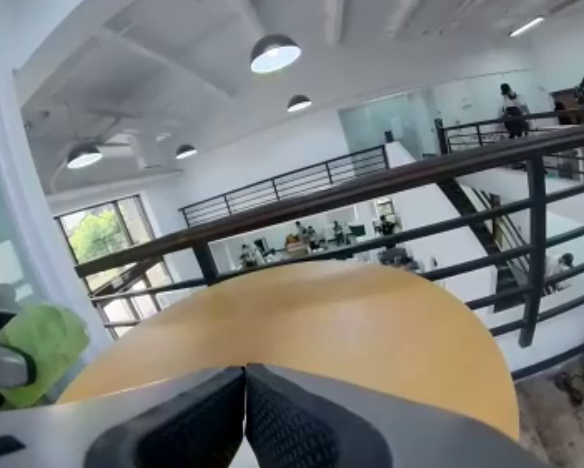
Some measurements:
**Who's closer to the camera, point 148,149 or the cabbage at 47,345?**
cabbage at 47,345

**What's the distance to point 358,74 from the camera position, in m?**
5.695

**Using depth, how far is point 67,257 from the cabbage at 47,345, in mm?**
1243

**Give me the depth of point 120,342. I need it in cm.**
68.0

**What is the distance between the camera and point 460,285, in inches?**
129.0

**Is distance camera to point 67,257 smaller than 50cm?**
No

